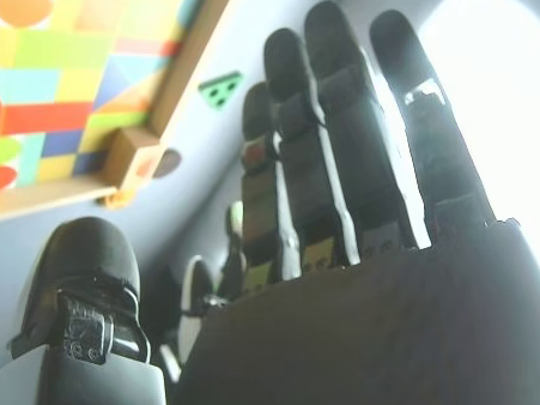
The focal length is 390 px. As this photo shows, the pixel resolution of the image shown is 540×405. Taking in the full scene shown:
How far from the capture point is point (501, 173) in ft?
1.546

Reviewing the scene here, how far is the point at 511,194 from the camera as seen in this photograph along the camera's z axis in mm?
467

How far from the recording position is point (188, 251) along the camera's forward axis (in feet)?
2.431

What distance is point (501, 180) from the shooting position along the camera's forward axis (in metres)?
0.471

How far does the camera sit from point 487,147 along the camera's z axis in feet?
1.574

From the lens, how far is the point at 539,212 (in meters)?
0.448

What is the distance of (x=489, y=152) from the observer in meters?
0.479

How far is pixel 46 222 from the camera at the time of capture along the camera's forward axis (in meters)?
0.408
